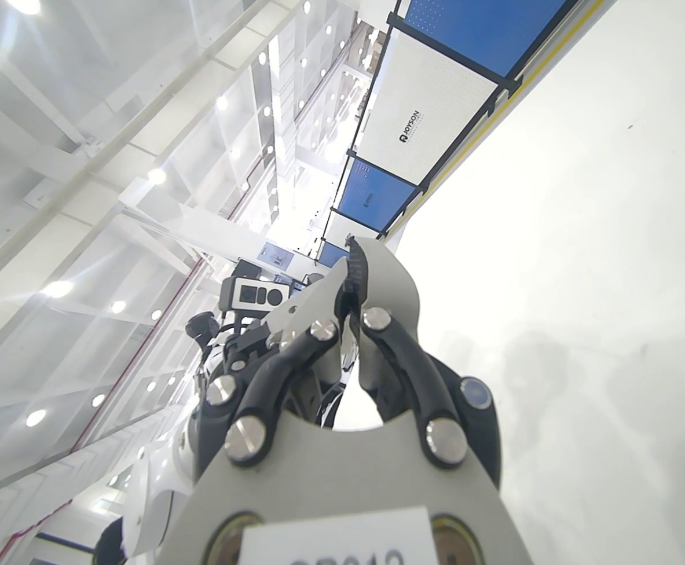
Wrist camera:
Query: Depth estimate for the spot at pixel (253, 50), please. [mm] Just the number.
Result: 4957
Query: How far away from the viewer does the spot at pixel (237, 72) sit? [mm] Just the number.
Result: 4924
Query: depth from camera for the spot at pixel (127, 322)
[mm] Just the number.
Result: 6232
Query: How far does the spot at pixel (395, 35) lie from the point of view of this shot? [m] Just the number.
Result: 1.852
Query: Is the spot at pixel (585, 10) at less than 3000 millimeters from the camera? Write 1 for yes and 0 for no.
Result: 1
